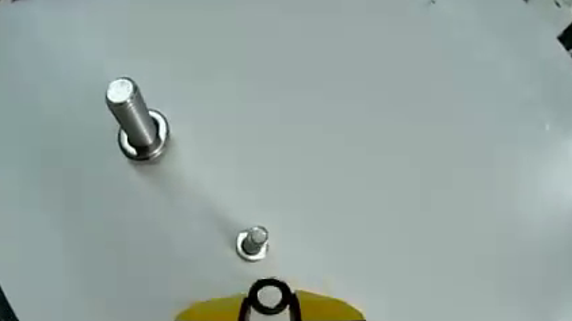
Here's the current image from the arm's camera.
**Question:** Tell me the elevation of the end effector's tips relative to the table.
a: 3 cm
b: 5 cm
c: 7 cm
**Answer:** b

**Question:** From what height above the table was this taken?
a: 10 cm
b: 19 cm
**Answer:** b

